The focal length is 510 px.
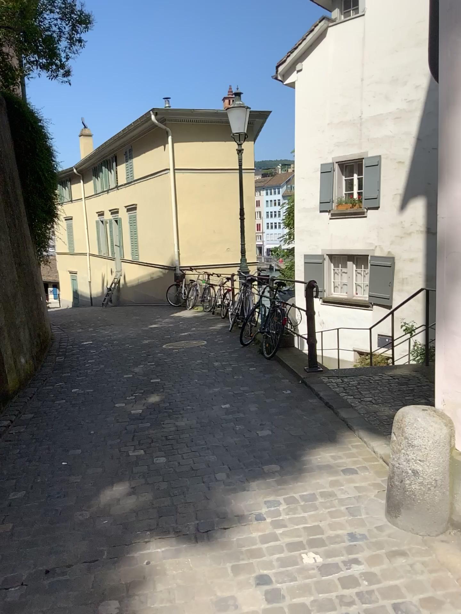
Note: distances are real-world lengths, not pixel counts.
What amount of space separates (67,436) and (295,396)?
6.52ft

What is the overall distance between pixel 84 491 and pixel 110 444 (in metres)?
0.76

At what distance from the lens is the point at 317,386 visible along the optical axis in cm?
484

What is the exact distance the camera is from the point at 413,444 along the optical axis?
2332mm

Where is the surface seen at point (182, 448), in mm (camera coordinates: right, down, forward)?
(-344, 1008, 3605)

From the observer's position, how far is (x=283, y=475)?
305cm

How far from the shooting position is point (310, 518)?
2.55 metres

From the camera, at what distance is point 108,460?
3.49 m

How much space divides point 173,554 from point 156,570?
0.13 metres

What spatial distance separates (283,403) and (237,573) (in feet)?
7.79

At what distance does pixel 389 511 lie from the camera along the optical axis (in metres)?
2.48

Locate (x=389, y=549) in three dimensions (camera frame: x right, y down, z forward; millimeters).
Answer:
(696, 1079, 2266)

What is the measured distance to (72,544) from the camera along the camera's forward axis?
98.4 inches

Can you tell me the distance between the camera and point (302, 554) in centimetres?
227

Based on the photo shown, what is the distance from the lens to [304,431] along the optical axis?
3727 millimetres

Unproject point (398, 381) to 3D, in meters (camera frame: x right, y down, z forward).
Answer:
(1.48, 0.68, 4.55)
